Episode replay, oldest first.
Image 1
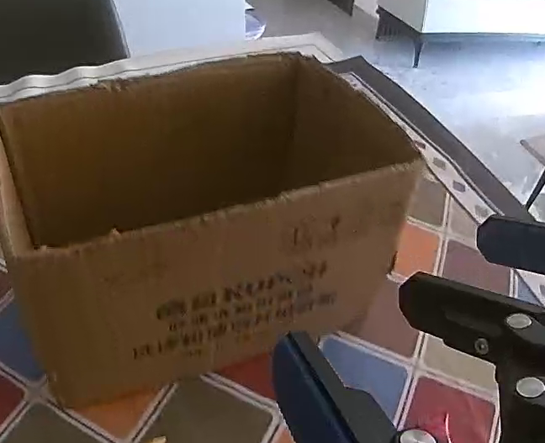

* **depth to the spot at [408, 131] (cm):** 59.1
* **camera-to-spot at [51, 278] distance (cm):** 21.2
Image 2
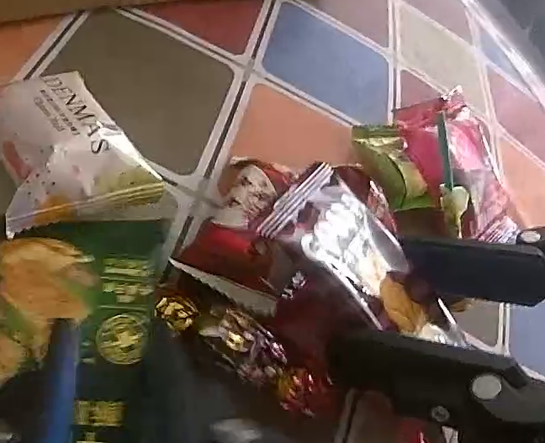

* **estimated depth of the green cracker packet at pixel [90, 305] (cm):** 12.5
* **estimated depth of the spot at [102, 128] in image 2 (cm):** 13.7
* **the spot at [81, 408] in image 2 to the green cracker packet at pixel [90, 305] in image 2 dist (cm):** 2.8
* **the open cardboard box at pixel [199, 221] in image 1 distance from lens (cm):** 23.1
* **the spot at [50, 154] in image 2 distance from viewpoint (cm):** 12.5
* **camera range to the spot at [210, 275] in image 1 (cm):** 25.8
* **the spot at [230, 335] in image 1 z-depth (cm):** 30.9
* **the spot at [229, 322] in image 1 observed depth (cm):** 29.8
